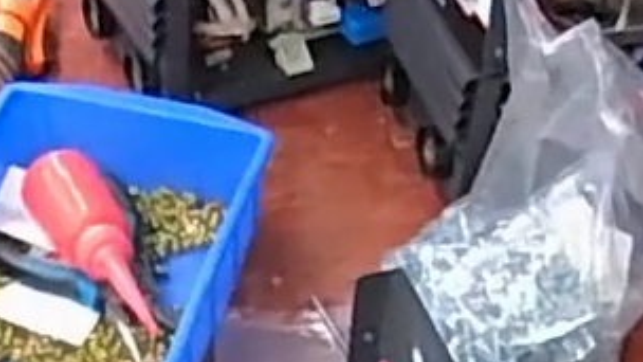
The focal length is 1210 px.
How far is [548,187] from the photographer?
28.69 inches

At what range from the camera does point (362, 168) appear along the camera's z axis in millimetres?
835

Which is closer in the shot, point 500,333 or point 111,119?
point 500,333

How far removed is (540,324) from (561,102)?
12.8 cm

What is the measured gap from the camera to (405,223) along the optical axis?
2.681ft

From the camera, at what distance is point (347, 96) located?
3.037ft

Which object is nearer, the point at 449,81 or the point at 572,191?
the point at 572,191

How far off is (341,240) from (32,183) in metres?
0.199

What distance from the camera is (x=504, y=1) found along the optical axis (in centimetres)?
69.3

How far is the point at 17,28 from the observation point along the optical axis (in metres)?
0.907

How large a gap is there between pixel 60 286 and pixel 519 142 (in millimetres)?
285

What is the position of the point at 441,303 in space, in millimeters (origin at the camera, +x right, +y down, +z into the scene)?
(68, 69, 684)

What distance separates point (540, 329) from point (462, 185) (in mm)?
157

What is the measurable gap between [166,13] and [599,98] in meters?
0.310

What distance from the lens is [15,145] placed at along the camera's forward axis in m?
0.782

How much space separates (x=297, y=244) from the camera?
78.9 cm

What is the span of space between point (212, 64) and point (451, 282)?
1.028 ft

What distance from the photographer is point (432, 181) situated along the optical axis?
0.843m

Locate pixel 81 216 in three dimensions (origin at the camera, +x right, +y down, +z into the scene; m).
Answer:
(-0.142, 0.021, 0.723)

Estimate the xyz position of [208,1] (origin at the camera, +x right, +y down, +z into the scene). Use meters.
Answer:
(-0.081, -0.128, 0.863)

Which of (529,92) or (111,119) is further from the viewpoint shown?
(111,119)
